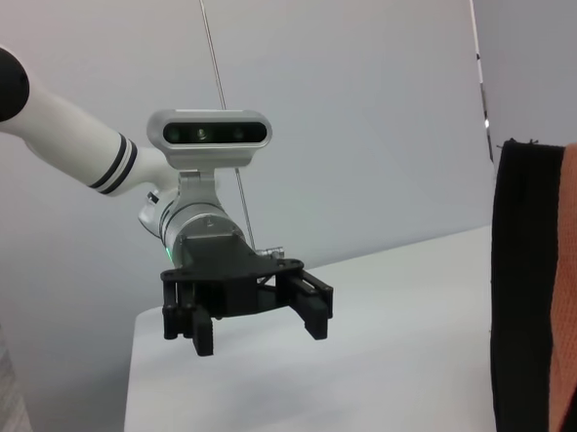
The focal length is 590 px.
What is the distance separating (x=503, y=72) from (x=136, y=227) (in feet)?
1.918

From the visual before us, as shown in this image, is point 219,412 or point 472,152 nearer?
point 219,412

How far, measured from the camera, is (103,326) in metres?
0.898

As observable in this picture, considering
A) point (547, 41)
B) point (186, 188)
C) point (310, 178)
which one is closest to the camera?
point (186, 188)

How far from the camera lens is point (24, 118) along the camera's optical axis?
18.61 inches

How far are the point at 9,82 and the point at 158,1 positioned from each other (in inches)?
16.81

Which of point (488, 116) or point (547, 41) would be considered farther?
point (488, 116)

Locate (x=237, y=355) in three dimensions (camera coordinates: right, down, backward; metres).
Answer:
(-0.056, 0.153, -0.646)

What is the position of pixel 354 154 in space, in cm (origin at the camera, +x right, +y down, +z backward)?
(10.4, -9.6, -92.4)

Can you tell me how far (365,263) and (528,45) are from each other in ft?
1.242

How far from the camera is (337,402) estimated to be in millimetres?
509

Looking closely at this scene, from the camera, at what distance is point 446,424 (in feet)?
1.470

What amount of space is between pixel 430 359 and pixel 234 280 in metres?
0.251

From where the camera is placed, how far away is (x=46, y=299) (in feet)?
2.872

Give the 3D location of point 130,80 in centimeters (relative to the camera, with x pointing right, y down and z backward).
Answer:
(-22.3, -19.1, -83.9)

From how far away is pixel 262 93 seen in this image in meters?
0.878

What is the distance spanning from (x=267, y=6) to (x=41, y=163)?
39.1 centimetres

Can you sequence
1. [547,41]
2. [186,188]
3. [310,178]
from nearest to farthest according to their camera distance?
[186,188]
[547,41]
[310,178]

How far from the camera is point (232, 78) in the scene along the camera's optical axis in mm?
866

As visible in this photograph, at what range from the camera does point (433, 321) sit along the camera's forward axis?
25.25 inches

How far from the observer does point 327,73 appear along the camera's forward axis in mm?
892

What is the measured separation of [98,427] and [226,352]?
0.394m

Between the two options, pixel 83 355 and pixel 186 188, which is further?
pixel 83 355
